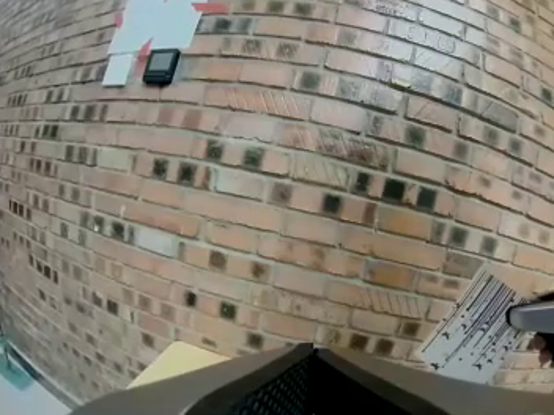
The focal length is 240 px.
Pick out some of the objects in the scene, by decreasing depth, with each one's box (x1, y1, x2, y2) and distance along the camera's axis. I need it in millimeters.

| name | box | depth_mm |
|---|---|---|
| white paper | [102, 53, 135, 86] | 458 |
| black square device | [142, 49, 181, 85] | 446 |
| white printed paper sheet | [420, 267, 527, 384] | 230 |

